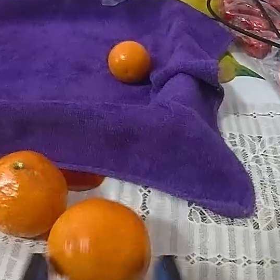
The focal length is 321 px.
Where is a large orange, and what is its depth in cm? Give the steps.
Position in the image: (99, 247)
Endpoints: (62, 276), (141, 219)
Size in the image = √((141 - 62)² + (276 - 219)²) = 97 px
Real size ≈ 3.7 cm
Distance = focal length · real size / size in the image = 321 · 3.7 / 97 = 12.2 cm
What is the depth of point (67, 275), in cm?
11.5
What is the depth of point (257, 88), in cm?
23.9
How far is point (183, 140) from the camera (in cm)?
16.1
